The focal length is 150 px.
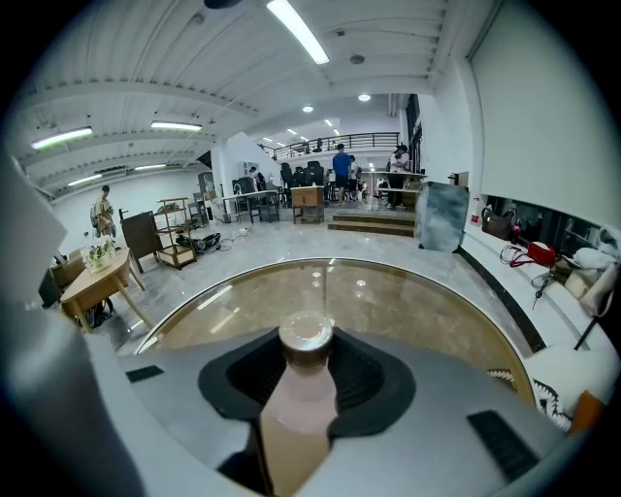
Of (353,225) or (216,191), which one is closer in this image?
(353,225)

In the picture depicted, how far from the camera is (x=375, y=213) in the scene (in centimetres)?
256.6

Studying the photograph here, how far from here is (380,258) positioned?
1366mm

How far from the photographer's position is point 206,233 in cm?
300.2

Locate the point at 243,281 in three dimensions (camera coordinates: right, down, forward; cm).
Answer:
(-16.3, 6.6, 33.9)

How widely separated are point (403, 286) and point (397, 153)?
3633 mm

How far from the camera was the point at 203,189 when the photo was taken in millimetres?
4439

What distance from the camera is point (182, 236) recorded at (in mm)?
1550

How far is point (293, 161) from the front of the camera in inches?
221.42

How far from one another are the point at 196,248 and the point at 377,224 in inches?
107.96

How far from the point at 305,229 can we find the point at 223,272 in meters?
1.588

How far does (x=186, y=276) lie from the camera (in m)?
1.223

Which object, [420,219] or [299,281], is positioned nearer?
[299,281]

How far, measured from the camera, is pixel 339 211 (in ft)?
9.491

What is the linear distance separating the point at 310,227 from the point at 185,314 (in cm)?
254.6

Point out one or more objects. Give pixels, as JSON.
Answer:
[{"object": "small container", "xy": [303, 373]}]

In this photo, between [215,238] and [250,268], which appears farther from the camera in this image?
[215,238]

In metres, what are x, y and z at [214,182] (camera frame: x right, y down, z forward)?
(-3.028, -2.302, 3.956)
